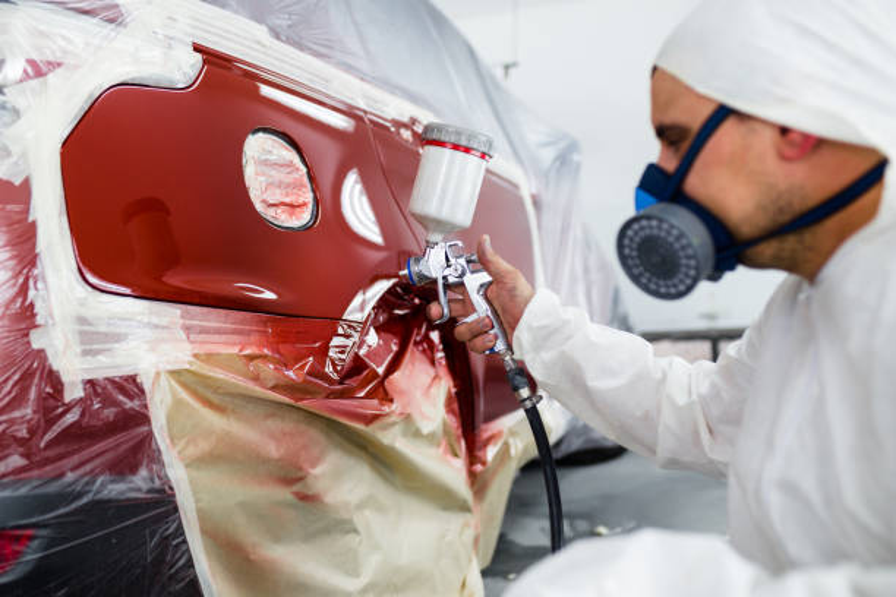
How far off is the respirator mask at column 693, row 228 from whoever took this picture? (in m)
0.870
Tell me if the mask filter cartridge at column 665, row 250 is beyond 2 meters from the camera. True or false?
False
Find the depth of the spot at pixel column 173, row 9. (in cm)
91.4
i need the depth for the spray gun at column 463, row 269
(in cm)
107.0
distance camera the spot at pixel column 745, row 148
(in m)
0.850
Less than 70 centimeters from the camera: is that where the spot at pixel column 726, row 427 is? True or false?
False
